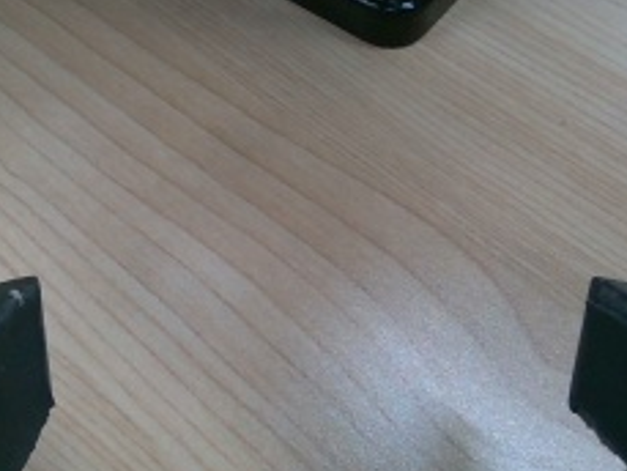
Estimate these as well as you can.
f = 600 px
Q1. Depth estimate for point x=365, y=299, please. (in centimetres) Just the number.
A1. 14.7

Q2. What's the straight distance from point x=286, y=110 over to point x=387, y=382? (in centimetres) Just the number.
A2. 8.2

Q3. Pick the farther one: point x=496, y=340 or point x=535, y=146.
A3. point x=535, y=146

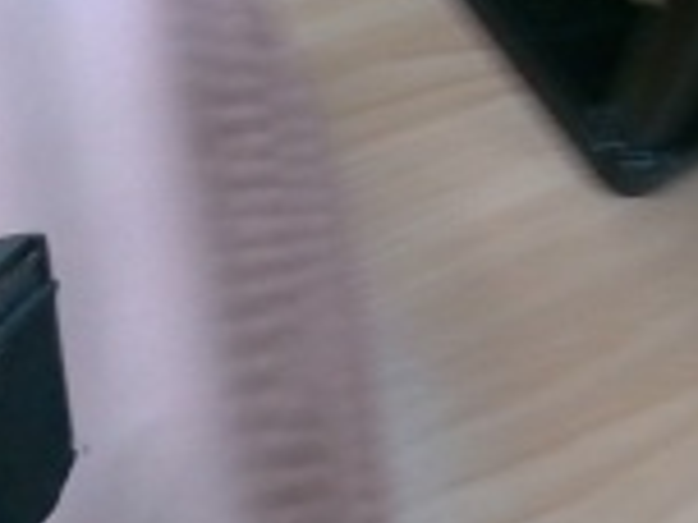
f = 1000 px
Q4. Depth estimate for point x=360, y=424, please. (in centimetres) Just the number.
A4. 21.8

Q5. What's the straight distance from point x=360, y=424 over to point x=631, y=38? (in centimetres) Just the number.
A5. 12.1

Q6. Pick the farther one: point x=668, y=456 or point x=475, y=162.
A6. point x=475, y=162

